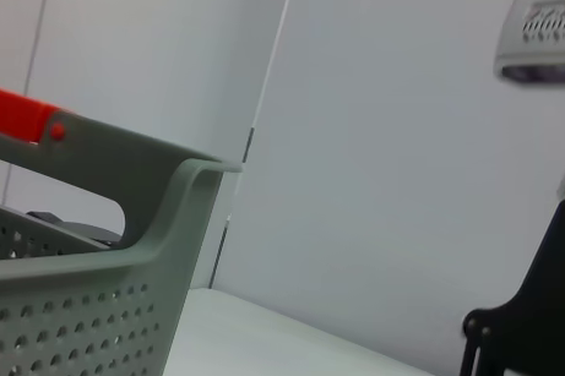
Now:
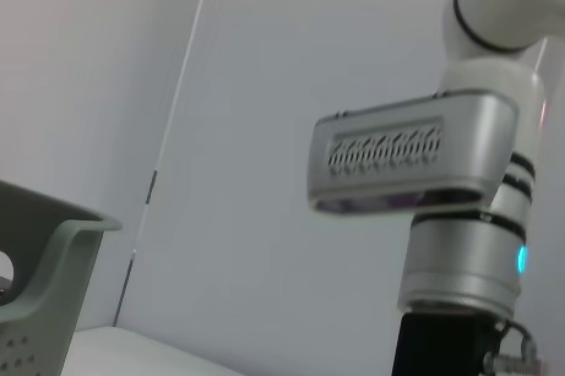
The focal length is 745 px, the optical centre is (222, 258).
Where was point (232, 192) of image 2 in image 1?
[333, 149]
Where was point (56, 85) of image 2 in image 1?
[156, 36]
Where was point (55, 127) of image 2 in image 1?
[155, 81]
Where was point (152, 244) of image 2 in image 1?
[249, 204]
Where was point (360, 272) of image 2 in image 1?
[473, 232]
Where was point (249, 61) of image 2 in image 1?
[353, 8]
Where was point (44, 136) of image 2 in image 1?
[144, 90]
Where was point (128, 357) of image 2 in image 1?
[226, 318]
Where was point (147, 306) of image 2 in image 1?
[244, 268]
